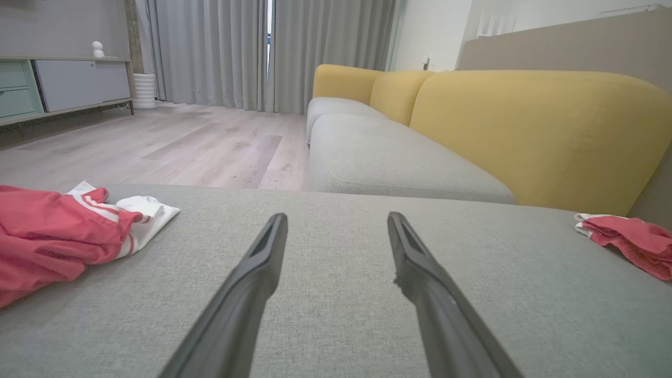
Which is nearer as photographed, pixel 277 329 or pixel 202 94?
pixel 277 329

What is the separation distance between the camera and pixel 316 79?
270.3cm

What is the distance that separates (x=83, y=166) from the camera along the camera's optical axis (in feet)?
4.230

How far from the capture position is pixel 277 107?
11.738ft

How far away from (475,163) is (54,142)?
7.999 ft

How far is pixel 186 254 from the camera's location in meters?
0.258

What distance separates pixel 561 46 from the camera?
981mm

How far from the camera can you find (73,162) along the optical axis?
1.319 meters

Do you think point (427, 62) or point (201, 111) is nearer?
point (427, 62)

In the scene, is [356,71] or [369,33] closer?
[356,71]

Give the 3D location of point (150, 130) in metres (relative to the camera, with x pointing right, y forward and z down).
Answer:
(-1.505, 2.034, -0.566)

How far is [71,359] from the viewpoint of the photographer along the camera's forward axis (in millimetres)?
159

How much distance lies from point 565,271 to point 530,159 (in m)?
0.544

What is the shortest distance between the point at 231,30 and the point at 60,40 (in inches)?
68.54

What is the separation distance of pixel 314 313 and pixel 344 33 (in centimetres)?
379.6

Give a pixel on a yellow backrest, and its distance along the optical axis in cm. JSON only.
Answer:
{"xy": [535, 132], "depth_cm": 71.5}

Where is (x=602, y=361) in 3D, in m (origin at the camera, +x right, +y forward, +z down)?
(0.227, 0.202, 0.137)

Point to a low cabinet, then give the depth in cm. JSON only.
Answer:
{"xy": [62, 84], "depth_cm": 163.5}

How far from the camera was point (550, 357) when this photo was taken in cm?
20.1
